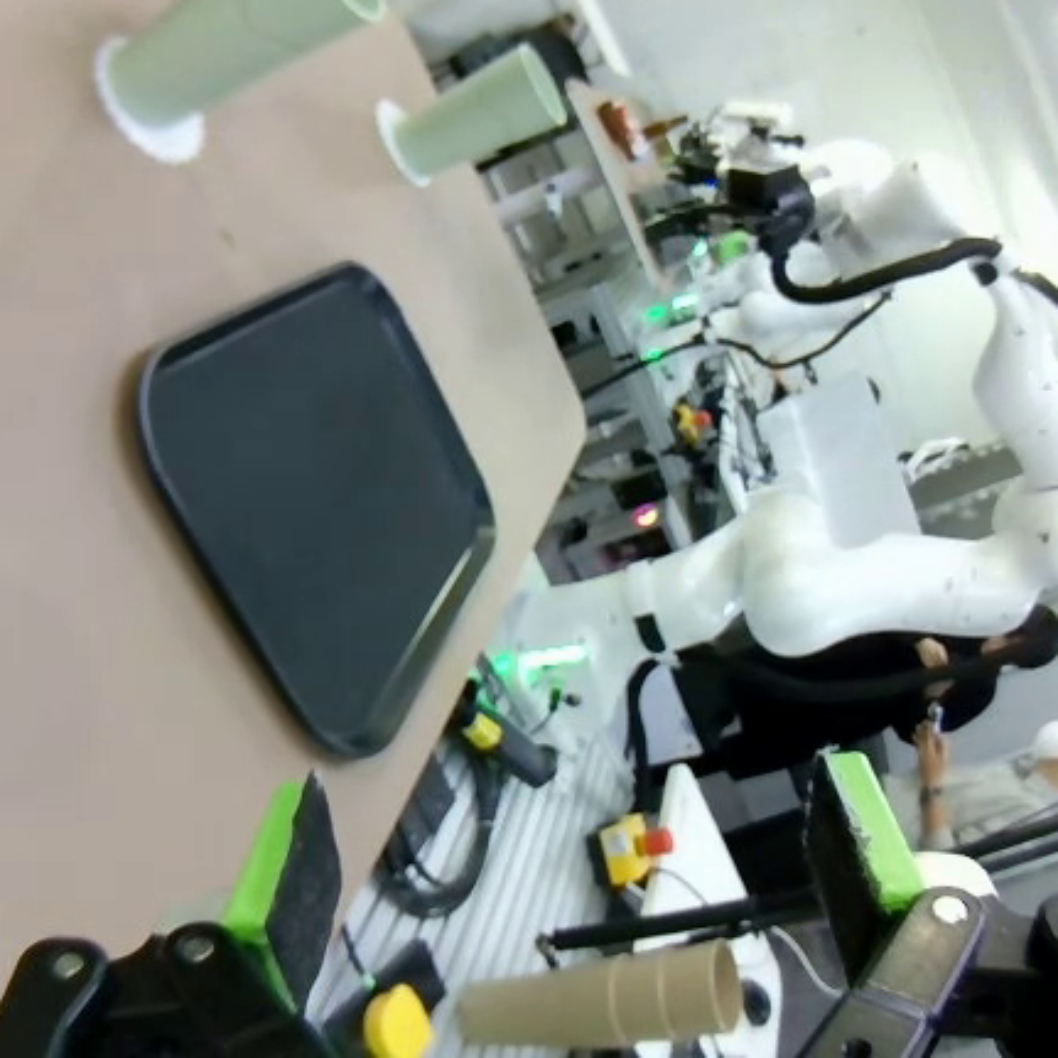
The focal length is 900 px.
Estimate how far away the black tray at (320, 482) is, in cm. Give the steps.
Real span ≈ 26.3 cm
Edges: (236, 316), (422, 687)
Apparent span = sqrt((422 - 236)^2 + (687 - 316)^2) = 415 px
Depth = focal length * real span / apparent span = 900 * 26.3 / 415 = 57.0 cm
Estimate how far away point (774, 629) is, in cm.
90.7
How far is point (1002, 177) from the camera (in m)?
4.071
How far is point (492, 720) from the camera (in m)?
0.882
